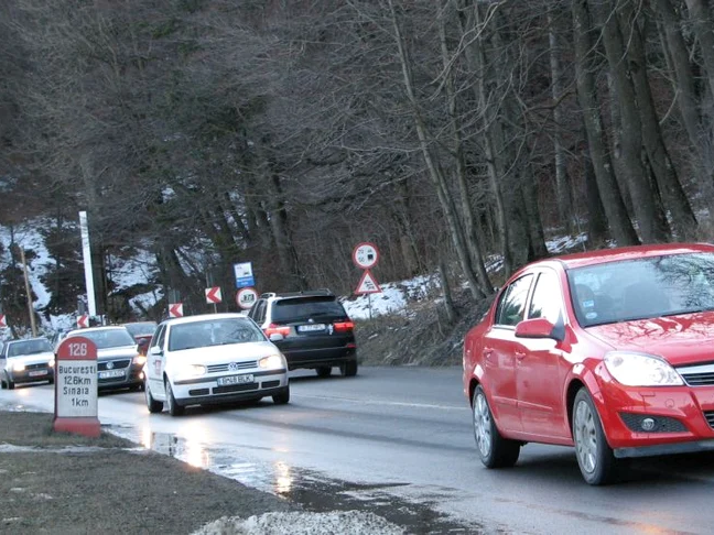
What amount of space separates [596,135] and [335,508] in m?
24.3

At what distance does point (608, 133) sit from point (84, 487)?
36.2 metres

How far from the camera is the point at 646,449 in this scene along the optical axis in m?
8.79

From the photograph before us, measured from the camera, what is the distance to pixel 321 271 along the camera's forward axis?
53.5 metres

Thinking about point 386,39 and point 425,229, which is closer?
point 386,39

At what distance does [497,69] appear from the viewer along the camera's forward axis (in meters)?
31.5

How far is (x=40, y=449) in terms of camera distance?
48.5 ft

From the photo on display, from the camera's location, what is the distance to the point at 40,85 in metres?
55.5

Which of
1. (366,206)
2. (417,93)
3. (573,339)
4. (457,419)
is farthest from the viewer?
(366,206)

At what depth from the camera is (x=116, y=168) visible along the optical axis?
52.0 metres

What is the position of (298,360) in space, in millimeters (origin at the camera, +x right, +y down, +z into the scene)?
(-1271, 2007, 29039)

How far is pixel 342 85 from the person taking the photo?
33.2 m

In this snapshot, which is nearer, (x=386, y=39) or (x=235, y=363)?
(x=235, y=363)

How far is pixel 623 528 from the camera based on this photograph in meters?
7.77

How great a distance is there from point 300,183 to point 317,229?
84.4 inches

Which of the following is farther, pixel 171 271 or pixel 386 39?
pixel 171 271

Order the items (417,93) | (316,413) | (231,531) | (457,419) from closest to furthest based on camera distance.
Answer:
(231,531) → (457,419) → (316,413) → (417,93)

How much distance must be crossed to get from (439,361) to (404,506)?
2185 centimetres

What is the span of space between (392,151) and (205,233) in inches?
954

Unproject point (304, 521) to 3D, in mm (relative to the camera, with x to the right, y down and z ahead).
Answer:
(-315, 1530, 8115)

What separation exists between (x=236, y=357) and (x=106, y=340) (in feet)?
40.8

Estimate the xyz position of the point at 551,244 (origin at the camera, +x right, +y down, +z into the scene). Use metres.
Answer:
(6.32, -0.73, 43.85)

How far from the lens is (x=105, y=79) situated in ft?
169
